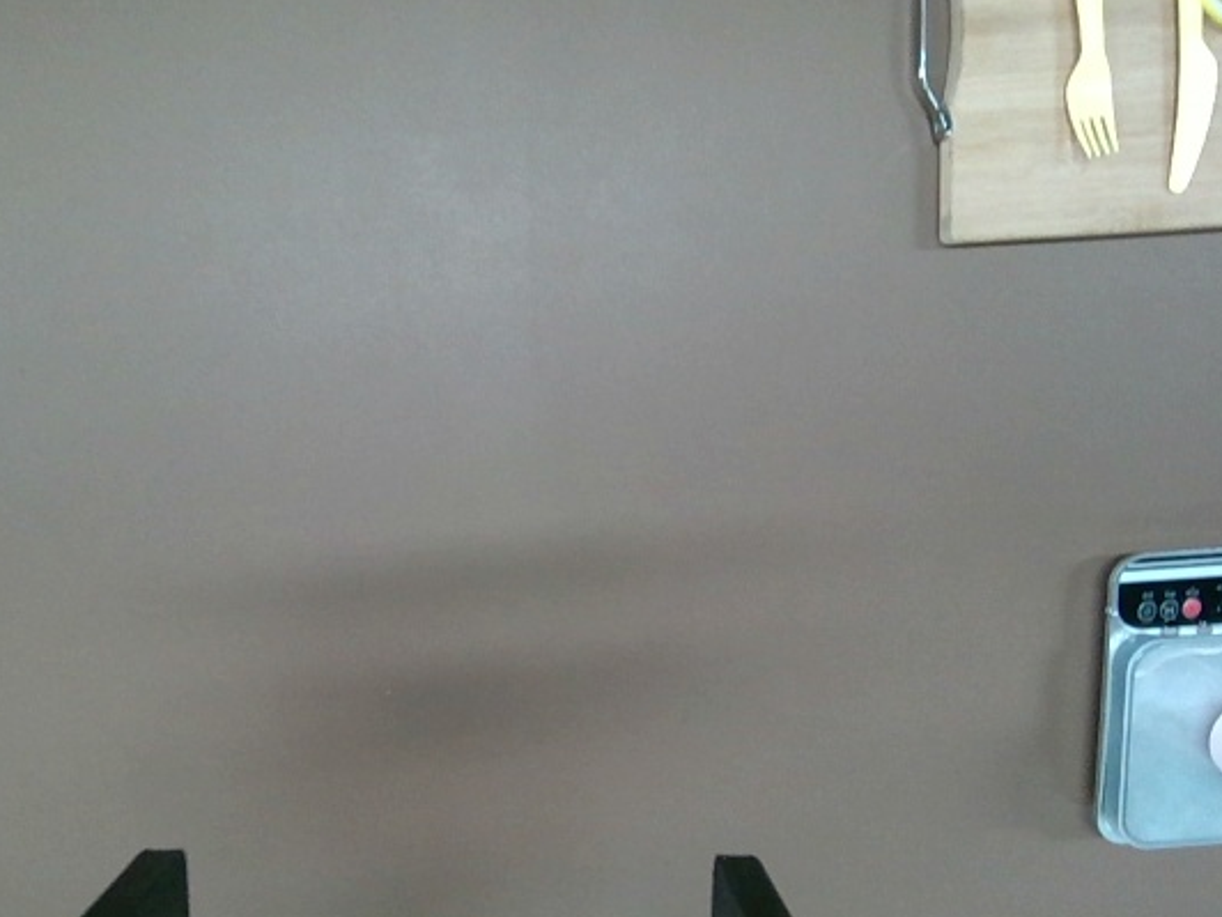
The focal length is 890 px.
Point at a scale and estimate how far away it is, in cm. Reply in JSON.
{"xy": [1170, 695], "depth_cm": 56.6}
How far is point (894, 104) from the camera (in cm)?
52.6
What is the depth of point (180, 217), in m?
0.528
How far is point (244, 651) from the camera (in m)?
0.580
